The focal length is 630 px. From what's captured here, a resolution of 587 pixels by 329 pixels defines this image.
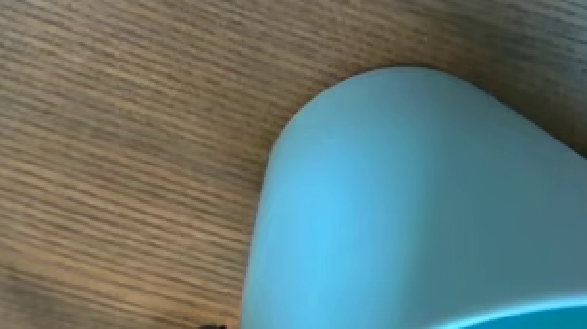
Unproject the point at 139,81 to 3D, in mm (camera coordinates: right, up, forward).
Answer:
(-34, 18, 133)

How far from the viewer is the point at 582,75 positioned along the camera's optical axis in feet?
0.463

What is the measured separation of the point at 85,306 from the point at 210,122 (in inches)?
2.55

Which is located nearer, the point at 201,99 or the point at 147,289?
the point at 201,99

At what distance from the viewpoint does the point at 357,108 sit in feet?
0.396

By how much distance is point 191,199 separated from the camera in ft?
0.490

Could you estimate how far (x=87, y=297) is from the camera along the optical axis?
162 mm

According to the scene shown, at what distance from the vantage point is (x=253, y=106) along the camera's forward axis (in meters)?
0.138

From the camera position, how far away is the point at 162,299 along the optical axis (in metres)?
0.164

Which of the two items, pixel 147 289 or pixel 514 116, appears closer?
pixel 514 116

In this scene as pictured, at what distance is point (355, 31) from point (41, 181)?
8.0 centimetres

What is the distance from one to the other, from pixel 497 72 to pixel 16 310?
0.134 metres

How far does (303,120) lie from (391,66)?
0.023m

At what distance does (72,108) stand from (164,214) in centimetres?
3.4

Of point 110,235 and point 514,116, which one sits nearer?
point 514,116

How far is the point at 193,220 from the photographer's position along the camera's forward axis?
0.500 ft

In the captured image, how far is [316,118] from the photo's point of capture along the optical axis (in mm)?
126

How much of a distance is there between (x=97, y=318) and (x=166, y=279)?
0.023m

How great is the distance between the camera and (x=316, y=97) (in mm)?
135

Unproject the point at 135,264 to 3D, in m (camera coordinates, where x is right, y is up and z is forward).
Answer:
(-0.041, -0.025, 0.158)

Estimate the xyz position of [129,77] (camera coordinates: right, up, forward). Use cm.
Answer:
(-3.6, 1.9, 13.2)
